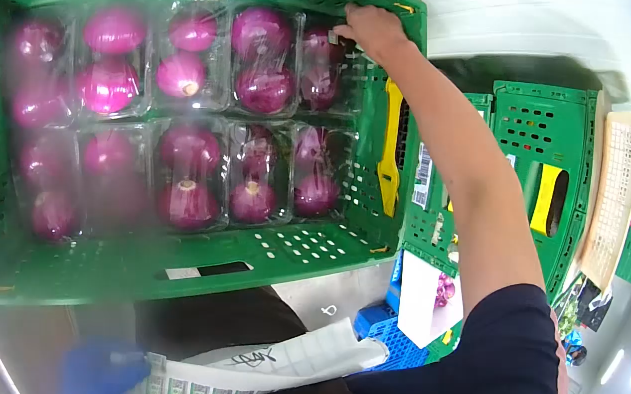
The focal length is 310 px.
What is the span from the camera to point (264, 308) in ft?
1.737

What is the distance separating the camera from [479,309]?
0.673 feet

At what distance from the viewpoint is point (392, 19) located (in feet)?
1.256

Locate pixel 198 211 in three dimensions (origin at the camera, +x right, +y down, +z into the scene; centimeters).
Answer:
(-17.6, 2.2, 44.0)

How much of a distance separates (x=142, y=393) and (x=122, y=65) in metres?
0.388

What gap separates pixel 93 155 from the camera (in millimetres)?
353

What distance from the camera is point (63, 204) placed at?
1.093 ft

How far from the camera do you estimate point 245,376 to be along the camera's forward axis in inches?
9.29

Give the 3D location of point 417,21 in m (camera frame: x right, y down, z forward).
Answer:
(0.159, -0.248, 0.376)

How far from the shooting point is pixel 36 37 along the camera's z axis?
0.757 ft

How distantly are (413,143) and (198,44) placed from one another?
0.338 m

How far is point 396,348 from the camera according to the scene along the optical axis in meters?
1.803

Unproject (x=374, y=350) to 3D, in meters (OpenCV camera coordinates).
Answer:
(0.072, 0.167, 0.305)

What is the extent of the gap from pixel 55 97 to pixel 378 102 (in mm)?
491

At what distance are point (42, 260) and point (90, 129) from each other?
210mm

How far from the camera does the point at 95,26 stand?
0.276 meters

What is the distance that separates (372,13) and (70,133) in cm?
45.9
